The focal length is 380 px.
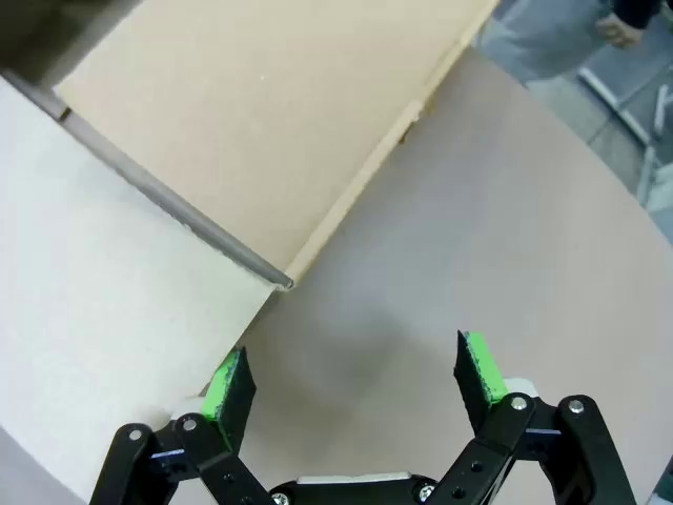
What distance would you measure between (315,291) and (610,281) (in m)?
0.229

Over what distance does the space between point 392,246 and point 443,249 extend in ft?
0.114

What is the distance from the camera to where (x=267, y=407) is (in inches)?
9.39

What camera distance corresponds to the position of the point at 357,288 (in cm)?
24.8

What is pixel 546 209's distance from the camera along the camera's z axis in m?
0.253

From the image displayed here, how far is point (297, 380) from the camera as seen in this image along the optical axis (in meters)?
0.241

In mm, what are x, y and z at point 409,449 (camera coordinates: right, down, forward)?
(53, 124, 233)

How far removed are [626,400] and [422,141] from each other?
266 mm

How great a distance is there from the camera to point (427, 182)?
25.7cm

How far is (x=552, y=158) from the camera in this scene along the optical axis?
0.849ft

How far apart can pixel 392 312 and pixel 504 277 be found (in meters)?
0.083

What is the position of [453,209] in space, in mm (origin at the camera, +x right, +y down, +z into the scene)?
(85, -37, 254)

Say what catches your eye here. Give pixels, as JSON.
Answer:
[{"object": "box", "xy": [262, 117]}]

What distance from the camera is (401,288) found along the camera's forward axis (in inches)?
9.74

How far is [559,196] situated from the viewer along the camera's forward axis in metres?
0.254
